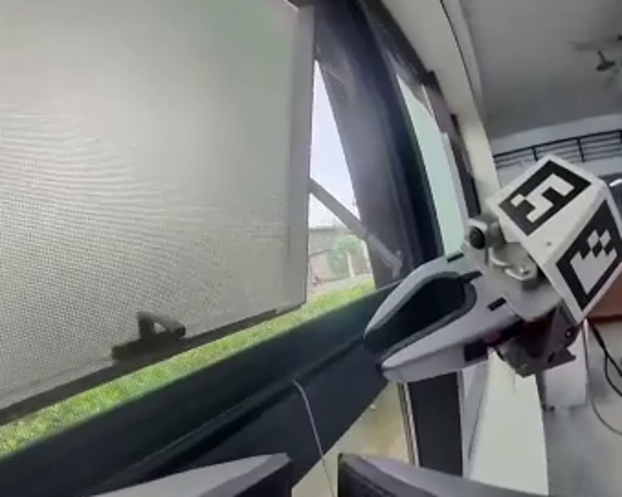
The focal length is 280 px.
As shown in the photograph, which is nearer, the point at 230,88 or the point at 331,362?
the point at 331,362

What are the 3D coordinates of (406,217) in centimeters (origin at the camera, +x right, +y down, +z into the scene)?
(18.7, -6.6, 54.4)

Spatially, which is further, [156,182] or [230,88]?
[230,88]

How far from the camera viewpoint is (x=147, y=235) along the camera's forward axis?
0.42 m

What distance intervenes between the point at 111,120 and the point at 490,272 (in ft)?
1.67

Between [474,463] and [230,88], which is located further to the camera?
[474,463]

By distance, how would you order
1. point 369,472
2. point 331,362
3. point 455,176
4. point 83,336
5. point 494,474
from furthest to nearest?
1. point 455,176
2. point 494,474
3. point 83,336
4. point 331,362
5. point 369,472

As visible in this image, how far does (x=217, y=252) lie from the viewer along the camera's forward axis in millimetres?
538

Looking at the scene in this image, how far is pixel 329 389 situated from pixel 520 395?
4.876ft

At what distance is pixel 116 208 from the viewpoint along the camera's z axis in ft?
1.26

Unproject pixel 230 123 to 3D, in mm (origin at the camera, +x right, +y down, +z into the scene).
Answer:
(-157, -252, 547)

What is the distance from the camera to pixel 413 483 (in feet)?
0.19

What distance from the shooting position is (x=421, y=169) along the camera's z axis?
562mm

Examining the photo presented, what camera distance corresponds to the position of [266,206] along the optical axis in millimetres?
645

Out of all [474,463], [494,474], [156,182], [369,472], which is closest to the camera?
[369,472]

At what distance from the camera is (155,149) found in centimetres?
43.0

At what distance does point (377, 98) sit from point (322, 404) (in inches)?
23.50

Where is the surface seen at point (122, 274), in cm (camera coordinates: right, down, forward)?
(-29.3, 2.7, 38.7)

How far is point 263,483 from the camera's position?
0.205 ft

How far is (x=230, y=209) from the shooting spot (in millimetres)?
562

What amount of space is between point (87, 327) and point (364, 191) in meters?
0.58

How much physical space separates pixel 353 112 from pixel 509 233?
0.54 meters

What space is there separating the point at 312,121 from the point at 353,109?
102mm
